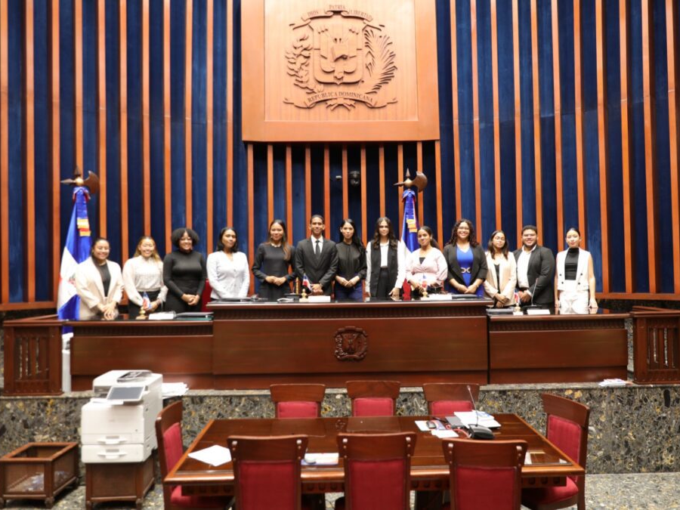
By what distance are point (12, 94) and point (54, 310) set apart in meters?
2.40

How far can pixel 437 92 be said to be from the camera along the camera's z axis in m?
7.10

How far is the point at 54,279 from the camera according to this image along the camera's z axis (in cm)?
620

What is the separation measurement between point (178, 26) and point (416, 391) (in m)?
5.57

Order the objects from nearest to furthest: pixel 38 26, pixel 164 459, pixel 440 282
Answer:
pixel 164 459, pixel 440 282, pixel 38 26

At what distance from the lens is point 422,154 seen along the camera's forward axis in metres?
7.27

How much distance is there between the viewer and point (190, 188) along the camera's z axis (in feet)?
22.8

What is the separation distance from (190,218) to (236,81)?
1927 millimetres

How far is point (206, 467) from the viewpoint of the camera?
2504 mm

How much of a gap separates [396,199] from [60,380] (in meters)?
4.59

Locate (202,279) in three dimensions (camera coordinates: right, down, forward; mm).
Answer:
(-1308, 230, 5228)

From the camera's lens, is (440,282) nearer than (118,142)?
Yes

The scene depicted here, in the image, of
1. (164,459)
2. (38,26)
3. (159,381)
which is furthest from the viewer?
(38,26)

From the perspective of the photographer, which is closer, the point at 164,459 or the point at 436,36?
the point at 164,459

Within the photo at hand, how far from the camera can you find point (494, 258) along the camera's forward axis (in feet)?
18.1

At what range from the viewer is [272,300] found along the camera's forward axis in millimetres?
4791

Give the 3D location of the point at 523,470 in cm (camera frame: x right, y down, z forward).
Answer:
(81, 95, 240)

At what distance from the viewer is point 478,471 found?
92.3 inches

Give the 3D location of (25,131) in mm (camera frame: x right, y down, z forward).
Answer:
(-3441, -1348, 6062)

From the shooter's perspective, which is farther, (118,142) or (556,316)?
(118,142)

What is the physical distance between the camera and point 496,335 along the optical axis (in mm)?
4388

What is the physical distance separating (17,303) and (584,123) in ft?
22.3

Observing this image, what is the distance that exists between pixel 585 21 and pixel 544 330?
4.46 m
